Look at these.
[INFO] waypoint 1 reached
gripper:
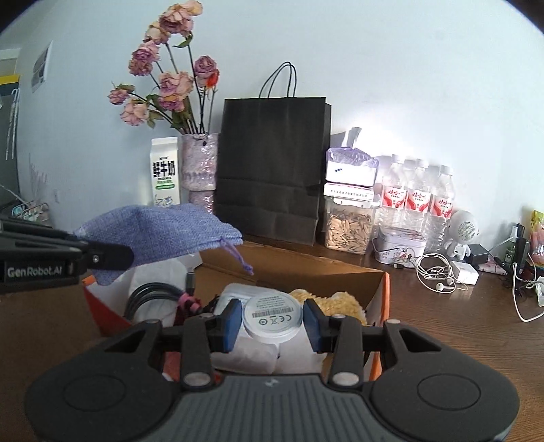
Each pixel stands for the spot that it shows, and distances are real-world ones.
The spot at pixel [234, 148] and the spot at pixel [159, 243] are 45 cm apart.
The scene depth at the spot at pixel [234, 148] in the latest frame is 56 cm.
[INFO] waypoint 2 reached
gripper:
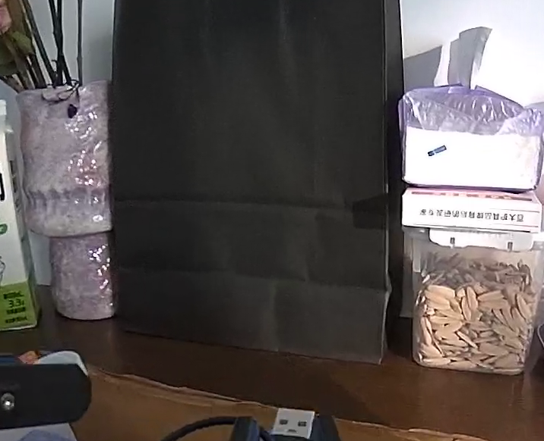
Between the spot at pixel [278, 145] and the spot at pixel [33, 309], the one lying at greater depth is the spot at pixel [33, 309].
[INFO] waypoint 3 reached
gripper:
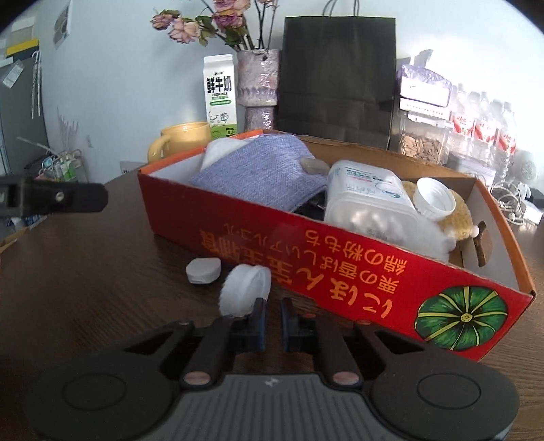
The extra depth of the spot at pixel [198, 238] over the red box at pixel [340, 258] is 7 cm.
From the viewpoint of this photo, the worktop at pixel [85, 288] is 19 cm away.
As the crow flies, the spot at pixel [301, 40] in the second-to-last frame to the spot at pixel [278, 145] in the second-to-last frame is 9 cm.
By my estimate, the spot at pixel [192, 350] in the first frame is 7 cm from the camera.
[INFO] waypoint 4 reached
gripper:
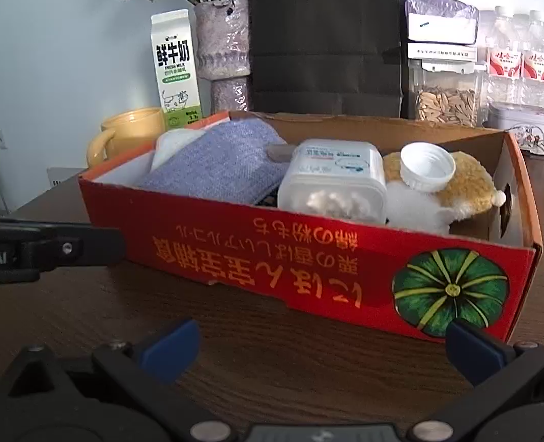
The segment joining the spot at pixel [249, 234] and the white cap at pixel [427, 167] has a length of 13 cm.
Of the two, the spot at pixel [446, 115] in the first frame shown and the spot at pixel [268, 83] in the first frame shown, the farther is the spot at pixel [268, 83] in the first frame shown.
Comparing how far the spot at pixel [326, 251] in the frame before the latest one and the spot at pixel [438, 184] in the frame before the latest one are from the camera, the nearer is the spot at pixel [326, 251] in the frame before the latest one.
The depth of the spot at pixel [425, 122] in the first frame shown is 47 cm.
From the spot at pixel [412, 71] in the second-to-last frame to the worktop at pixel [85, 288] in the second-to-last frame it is 58 cm.
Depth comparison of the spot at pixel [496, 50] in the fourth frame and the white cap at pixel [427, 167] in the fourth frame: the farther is the spot at pixel [496, 50] in the fourth frame.
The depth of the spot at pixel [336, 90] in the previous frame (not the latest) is 45 cm.
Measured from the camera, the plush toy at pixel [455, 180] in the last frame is 26 cm away.
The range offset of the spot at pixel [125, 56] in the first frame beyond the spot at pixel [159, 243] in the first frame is 50 cm.
